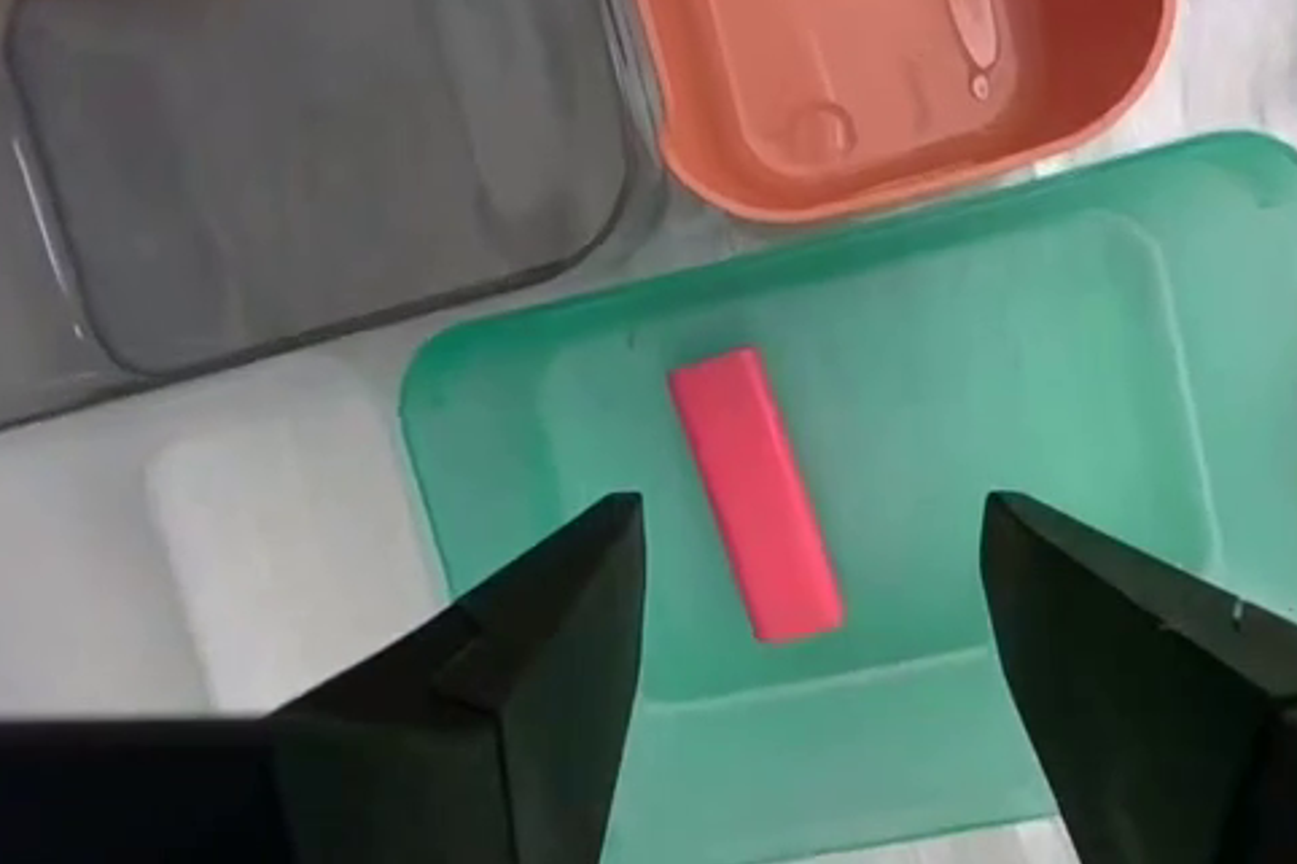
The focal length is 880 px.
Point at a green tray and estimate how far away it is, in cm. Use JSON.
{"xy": [1161, 386], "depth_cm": 23.4}
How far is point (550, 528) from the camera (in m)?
0.25
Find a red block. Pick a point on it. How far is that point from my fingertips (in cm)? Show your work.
Where the fingertips would meet: at (814, 534), depth ≈ 10.9 cm
Red block: at (752, 493), depth ≈ 23.1 cm
Ahead = object depth − fingertip depth = 23.1 − 10.9 = 12.2 cm
Right of the fingertips ≈ -0.5 cm
Down from the fingertips ≈ 1.0 cm
Distance = √(ahead² + right² + down²) = √(12.2² + (-0.5)² + 1.0²) = 12.3 cm
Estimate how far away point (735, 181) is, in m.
0.21
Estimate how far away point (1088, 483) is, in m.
0.24
